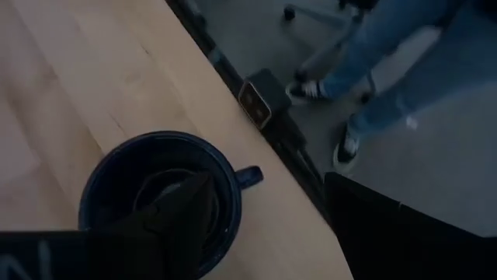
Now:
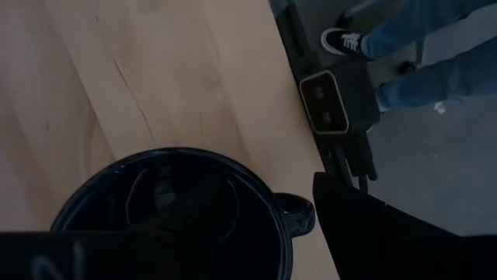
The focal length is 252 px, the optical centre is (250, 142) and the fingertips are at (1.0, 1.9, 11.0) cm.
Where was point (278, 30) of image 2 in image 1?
[216, 71]
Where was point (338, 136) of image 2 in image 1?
[271, 122]
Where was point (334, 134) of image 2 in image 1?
[267, 123]
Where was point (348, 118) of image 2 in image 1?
[268, 106]
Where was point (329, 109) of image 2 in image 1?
[259, 107]
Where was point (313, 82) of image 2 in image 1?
[244, 94]
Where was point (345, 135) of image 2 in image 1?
[273, 119]
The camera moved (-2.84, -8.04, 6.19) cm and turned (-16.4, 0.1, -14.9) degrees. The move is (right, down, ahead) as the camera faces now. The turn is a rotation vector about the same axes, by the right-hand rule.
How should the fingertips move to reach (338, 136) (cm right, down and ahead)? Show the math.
Same point in image 1: (271, 122)
Lens distortion: small
With the camera's turn undone = (271, 122) rotated by (16.4, -0.1, 14.9) degrees = (286, 53)
Parallax in y = 53 − 136 = -83 px
Pixels from centre = 53 − 142 = -89 px
Depth = (focal length × move down − pixels from centre × move ahead) / parallax = (252 × (-8.04) − (-89) × 6.19) / (-83) = (-2026.08 − (-550.91)) / (-83) = -1475.17 / (-83) = 17.8 cm
Right of the camera = (x − centre x) × depth / focal length = (338 − 250) × 17.8 / 252 = 6.2 cm
Down from the camera = (y − centre y) × depth / focal length = (136 − 142) × 17.8 / 252 = -0.4 cm
From the fingertips = (right, down, depth) − fingertips = (6.2, -0.4, 17.8) − (1.0, 1.9, 11.0) = (5.2, -2.3, 6.8) cm
Is that point where the fingertips would close? no
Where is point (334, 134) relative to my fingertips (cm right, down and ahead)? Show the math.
Same point in image 1: (267, 123)
Lens distortion: small
With the camera's turn undone = (267, 123) rotated by (16.4, -0.1, 14.9) degrees = (282, 53)
Parallax in y = 53 − 134 = -81 px
Pixels from centre = 53 − 142 = -89 px
Depth = (focal length × move down − pixels from centre × move ahead) / parallax = (252 × (-8.04) − (-89) × 6.19) / (-81) = (-2026.08 − (-550.91)) / (-81) = -1475.17 / (-81) = 18.2 cm
Right of the camera = (x − centre x) × depth / focal length = (334 − 250) × 18.2 / 252 = 6.1 cm
Down from the camera = (y − centre y) × depth / focal length = (134 − 142) × 18.2 / 252 = -0.6 cm
From the fingertips = (right, down, depth) − fingertips = (6.1, -0.6, 18.2) − (1.0, 1.9, 11.0) = (5.1, -2.5, 7.2) cm
Is that point where the fingertips would close? no
